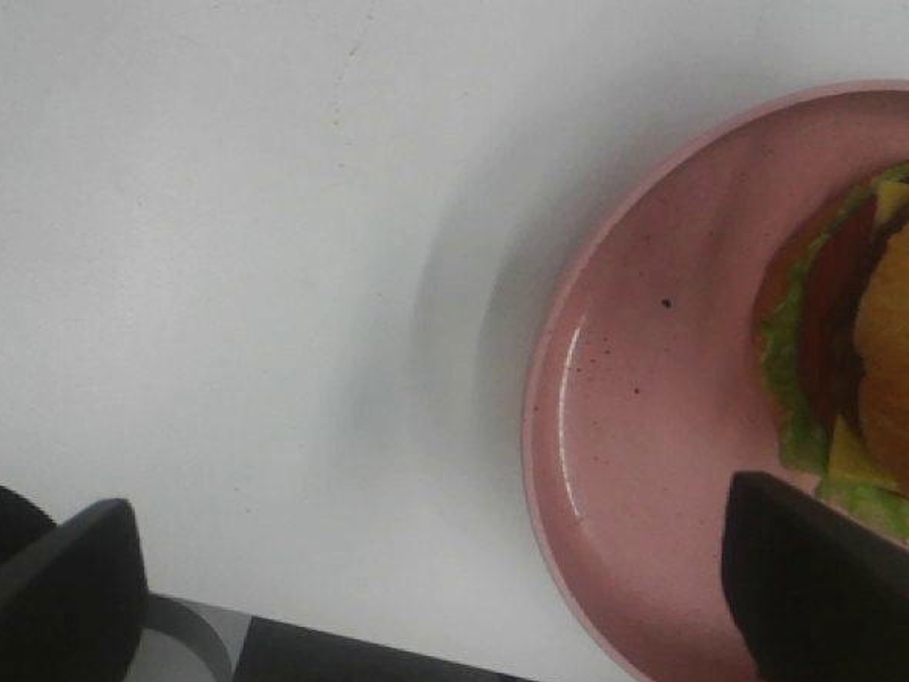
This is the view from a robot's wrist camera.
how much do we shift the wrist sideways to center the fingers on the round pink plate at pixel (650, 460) 8 cm right
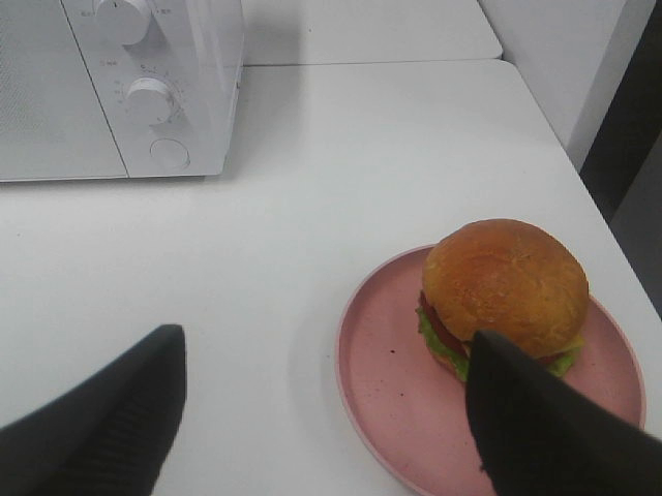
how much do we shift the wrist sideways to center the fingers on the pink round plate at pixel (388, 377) 4 cm right
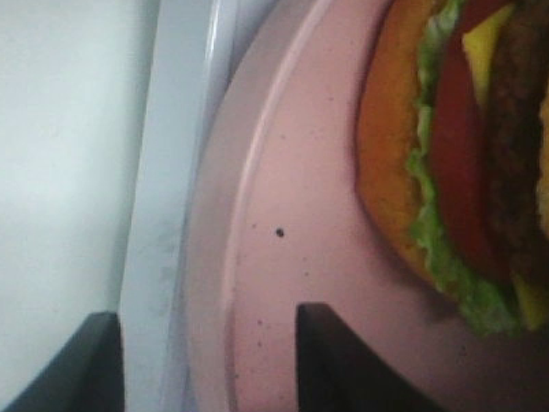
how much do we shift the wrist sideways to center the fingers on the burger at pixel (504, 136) 7 cm right
